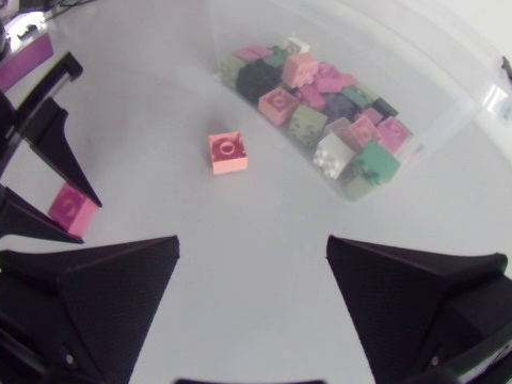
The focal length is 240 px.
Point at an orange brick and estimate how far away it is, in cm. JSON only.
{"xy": [228, 152], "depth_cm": 22.1}
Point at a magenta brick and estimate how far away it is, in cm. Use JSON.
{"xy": [73, 208], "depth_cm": 14.4}
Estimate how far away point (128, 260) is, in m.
0.062
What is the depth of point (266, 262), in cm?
19.1
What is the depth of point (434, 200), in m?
0.238
